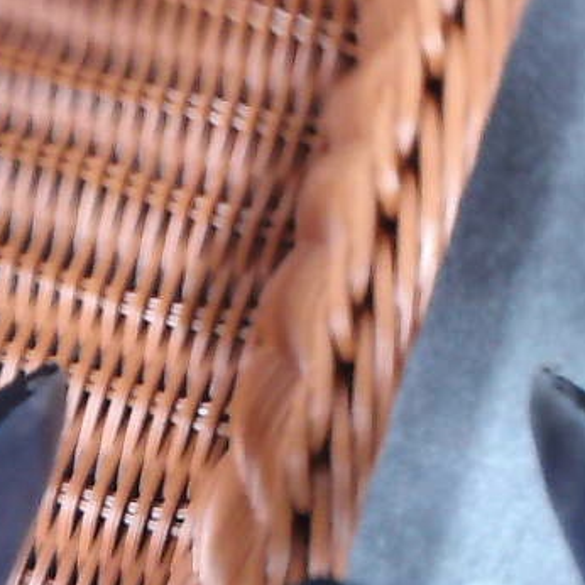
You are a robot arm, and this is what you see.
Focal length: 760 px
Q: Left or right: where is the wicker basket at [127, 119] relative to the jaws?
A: Left.
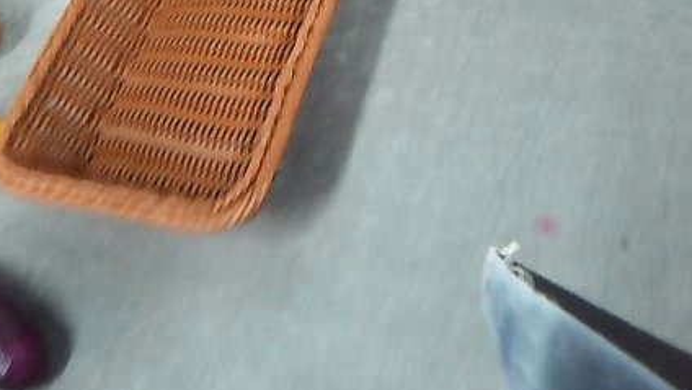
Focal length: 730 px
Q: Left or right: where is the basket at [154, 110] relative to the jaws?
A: Left.
